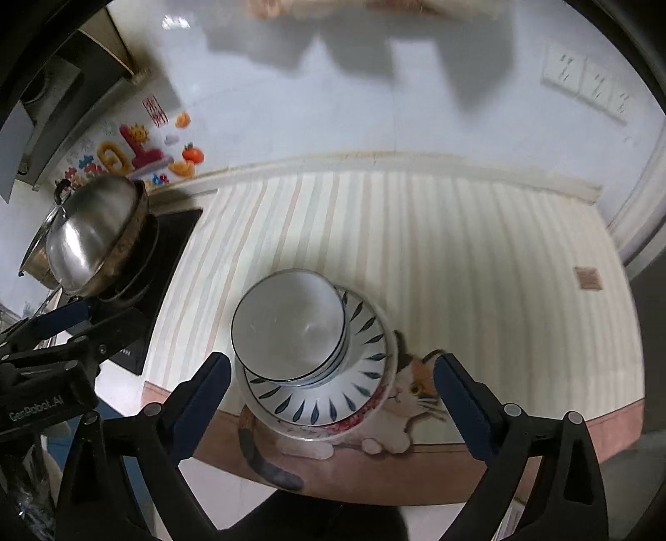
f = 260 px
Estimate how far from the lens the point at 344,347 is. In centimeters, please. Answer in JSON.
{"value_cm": 23.6}
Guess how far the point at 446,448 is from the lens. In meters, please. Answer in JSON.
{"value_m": 0.247}
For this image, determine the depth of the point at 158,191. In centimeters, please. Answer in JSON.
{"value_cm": 56.6}
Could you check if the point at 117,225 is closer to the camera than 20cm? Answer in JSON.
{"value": false}
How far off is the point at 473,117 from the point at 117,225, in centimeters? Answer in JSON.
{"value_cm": 65.5}
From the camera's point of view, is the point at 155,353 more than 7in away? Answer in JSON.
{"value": true}
